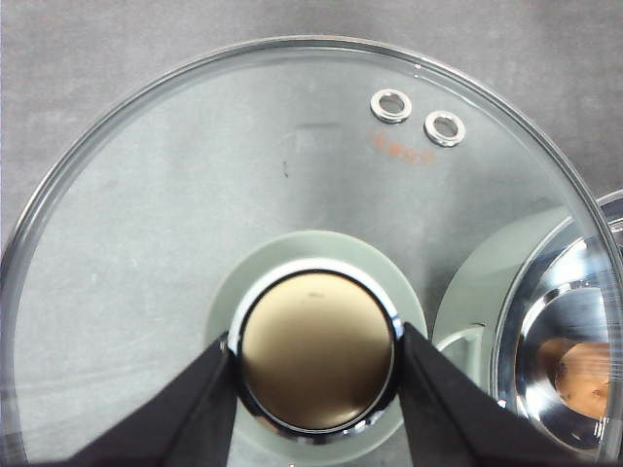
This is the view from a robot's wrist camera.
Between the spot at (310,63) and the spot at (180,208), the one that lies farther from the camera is the spot at (180,208).
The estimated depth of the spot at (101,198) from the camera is 15.1in.
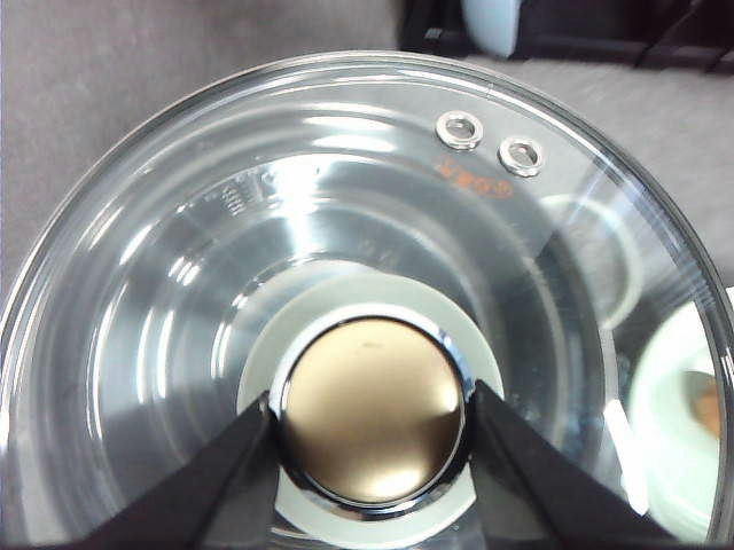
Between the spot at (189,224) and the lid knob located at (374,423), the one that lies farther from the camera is the spot at (189,224).
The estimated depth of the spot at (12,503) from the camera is 6.3in.
